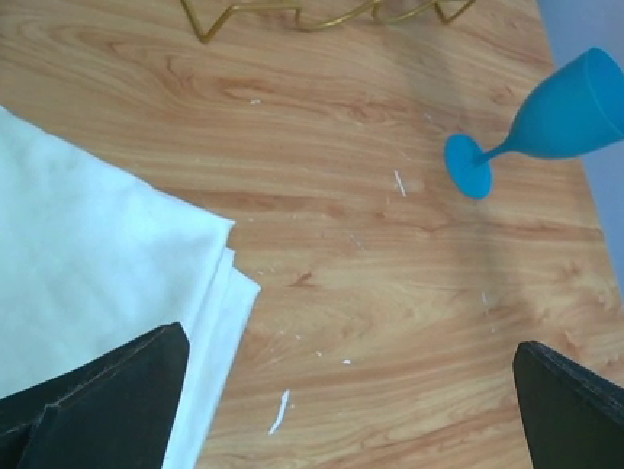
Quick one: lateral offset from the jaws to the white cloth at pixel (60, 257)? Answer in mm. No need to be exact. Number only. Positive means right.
-166

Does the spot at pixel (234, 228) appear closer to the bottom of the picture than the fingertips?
no

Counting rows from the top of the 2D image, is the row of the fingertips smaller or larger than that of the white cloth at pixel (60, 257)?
larger

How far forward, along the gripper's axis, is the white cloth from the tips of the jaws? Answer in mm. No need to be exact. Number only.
127

